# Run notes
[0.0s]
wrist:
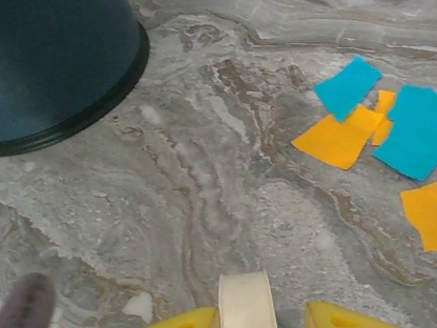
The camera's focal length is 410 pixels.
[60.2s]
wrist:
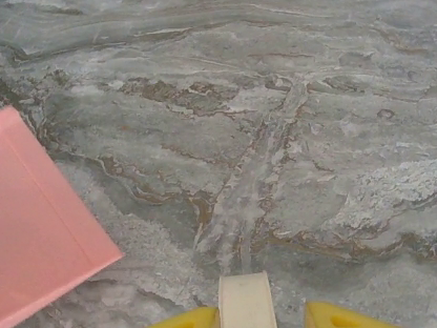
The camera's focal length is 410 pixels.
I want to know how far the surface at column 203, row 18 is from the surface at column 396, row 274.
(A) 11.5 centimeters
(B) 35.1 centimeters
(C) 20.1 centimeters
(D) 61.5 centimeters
(B)

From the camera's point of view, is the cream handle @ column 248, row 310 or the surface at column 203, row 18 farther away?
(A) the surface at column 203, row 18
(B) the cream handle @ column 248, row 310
(A)

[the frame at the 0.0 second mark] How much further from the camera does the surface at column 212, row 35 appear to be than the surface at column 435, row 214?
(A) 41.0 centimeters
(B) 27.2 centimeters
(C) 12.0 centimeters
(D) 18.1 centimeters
(D)

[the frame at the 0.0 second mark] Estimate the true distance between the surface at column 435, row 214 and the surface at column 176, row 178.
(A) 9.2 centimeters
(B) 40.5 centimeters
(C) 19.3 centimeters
(C)

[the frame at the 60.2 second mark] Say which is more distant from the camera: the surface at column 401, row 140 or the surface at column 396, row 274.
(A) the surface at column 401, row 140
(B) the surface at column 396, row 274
(A)

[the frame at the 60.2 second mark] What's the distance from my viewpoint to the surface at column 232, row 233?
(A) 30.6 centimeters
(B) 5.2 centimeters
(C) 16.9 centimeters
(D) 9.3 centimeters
(A)

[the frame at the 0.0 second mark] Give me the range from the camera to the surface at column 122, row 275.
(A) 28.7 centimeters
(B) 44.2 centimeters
(A)

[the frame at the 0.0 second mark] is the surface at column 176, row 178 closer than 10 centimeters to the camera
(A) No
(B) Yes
(A)

